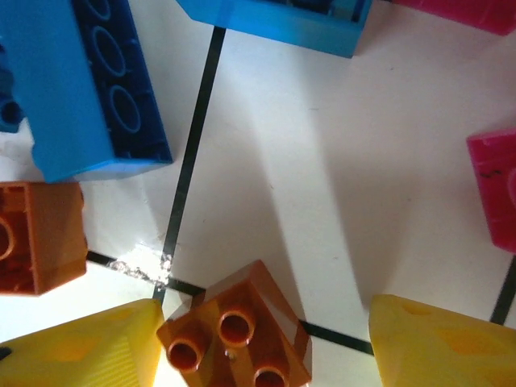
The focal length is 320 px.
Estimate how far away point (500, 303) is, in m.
0.089
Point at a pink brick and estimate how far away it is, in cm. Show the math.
Location: (493, 189)
Endpoints: (491, 131), (491, 239)
Size in pixels = 239 − 131 = 108 px
Actual size ≈ 3.0 cm
Depth = focal length × actual size ÷ size in pixels = 320 × 3.0 ÷ 108 = 8.9 cm
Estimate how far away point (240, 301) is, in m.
0.080
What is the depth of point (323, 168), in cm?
9.4
